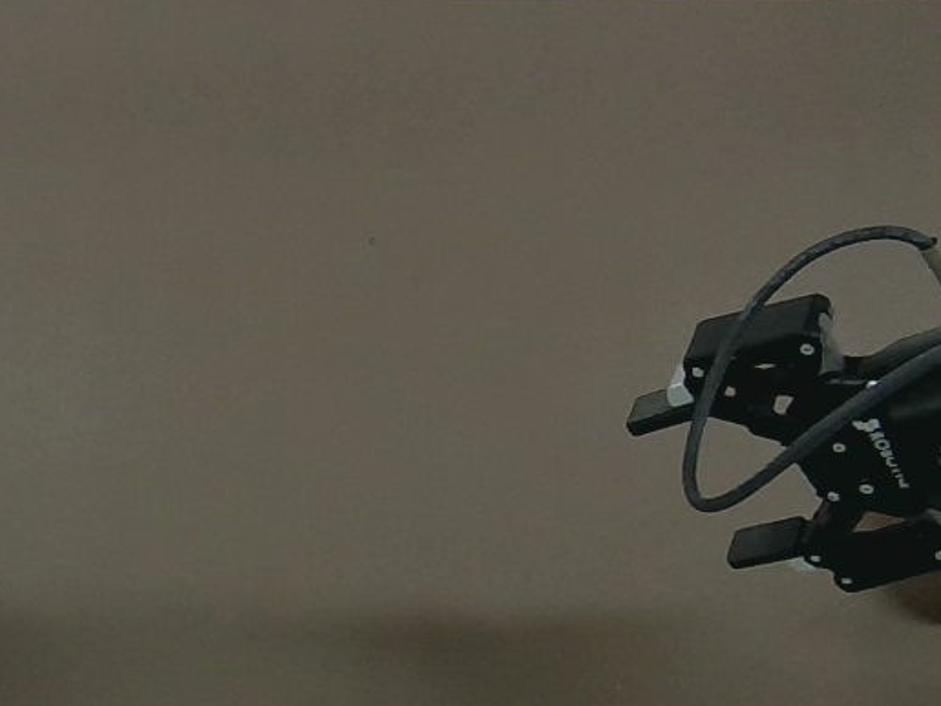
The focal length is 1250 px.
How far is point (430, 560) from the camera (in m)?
0.877
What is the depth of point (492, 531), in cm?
88.1
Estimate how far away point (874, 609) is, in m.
0.875
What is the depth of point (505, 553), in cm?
88.0
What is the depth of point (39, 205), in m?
0.900
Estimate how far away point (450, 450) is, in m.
0.883
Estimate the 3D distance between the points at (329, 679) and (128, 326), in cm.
28.8
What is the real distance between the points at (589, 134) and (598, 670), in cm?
38.9
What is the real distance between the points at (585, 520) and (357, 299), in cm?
22.6
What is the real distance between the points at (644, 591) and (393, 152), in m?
0.364
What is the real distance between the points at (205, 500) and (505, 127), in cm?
35.1
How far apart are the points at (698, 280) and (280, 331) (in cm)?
30.2
